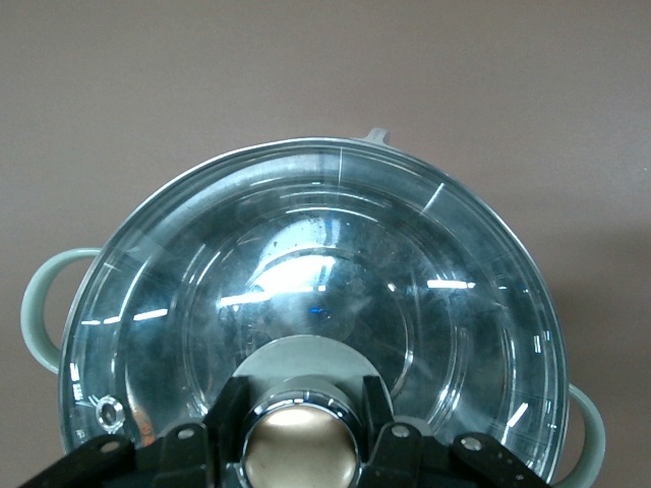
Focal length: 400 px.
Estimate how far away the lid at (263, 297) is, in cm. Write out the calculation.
Actual size: about 22.8 cm
Edges: (82, 287), (555, 315)
Size in pixels = sqrt((555 - 82)^2 + (315 - 287)^2) = 474 px
Depth = focal length * actual size / size in pixels = 400 * 22.8 / 474 = 19.2 cm
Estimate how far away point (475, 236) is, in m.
0.192
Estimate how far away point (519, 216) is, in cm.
32.3
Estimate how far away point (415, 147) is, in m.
0.322
